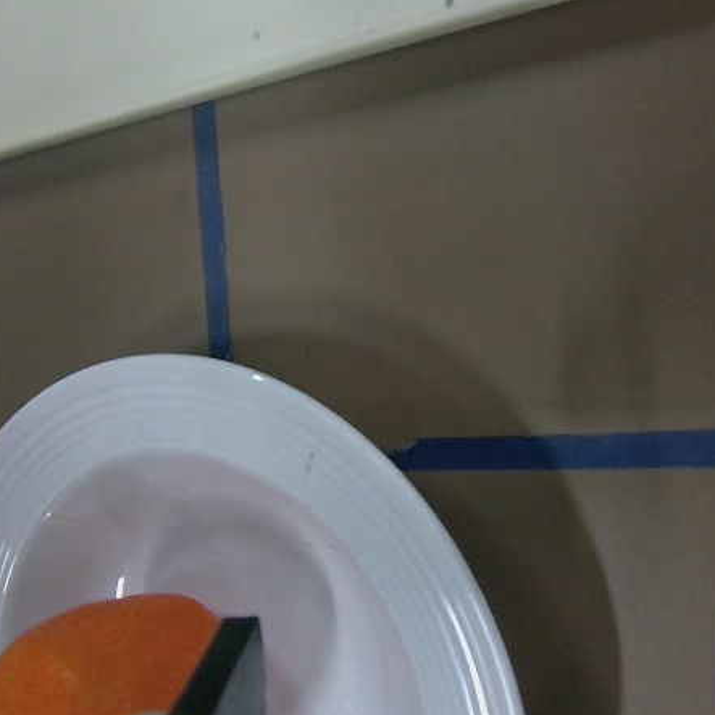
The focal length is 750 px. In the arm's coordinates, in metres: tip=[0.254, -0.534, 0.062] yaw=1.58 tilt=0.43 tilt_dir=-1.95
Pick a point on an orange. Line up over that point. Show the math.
Orange: at (107, 660)
Where the gripper would land: (552, 568)
Error right in the image: about -0.111 m
Error up in the image: about -0.022 m
Image right, in the arm's axes = (cos(yaw), sin(yaw)) = (cos(1.58), sin(1.58)) = (-0.009, 1.000)
Image up, in the arm's axes = (-sin(yaw), cos(yaw)) = (-1.000, -0.009)
Move = error right * image right + error up * image up = -0.111 * (-0.009, 1.000) + (-0.022) * (-1.000, -0.009) = (0.023, -0.111) m
Target = tip + move = (0.254, -0.534) + (0.023, -0.111) = (0.277, -0.645) m
Distance to move = sqrt(0.023^2 + (-0.111)^2) = 0.113 m
Lined up already (within 0.02 m)? 0.113 >= 0.02, so no
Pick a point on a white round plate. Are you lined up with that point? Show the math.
White round plate: at (189, 475)
Where the gripper would land: (552, 568)
Error right in the image: about -0.111 m
Error up in the image: about 0.025 m
Image right, in the arm's axes = (cos(yaw), sin(yaw)) = (cos(1.58), sin(1.58)) = (-0.009, 1.000)
Image up, in the arm's axes = (-sin(yaw), cos(yaw)) = (-1.000, -0.009)
Move = error right * image right + error up * image up = -0.111 * (-0.009, 1.000) + 0.025 * (-1.000, -0.009) = (-0.024, -0.111) m
Target = tip + move = (0.254, -0.534) + (-0.024, -0.111) = (0.230, -0.645) m
Distance to move = sqrt((-0.024)^2 + (-0.111)^2) = 0.114 m
Lined up (within 0.02 m)? 0.114 >= 0.02, so no
